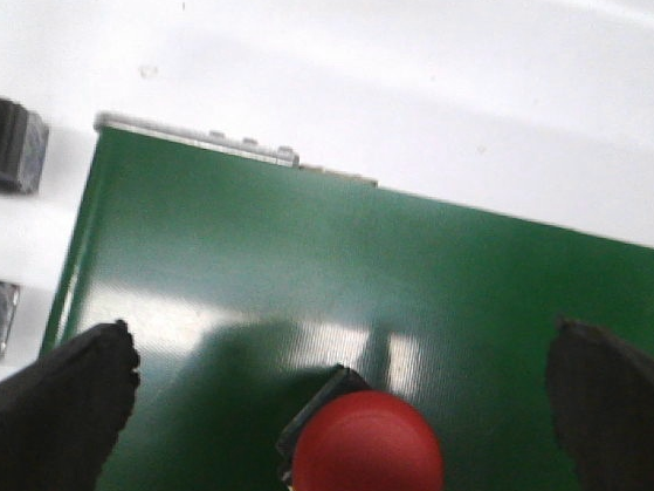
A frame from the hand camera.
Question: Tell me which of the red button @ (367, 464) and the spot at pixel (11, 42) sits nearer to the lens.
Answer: the red button @ (367, 464)

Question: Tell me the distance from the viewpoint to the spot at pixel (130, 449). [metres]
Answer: about 0.205 metres

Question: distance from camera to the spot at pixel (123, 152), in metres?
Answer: about 0.218 metres

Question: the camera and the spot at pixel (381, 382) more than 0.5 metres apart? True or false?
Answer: false

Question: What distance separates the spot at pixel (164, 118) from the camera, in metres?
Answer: about 0.291 metres

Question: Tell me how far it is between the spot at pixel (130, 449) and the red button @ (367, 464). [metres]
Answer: about 0.103 metres

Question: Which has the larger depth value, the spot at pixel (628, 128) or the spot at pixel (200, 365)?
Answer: the spot at pixel (628, 128)

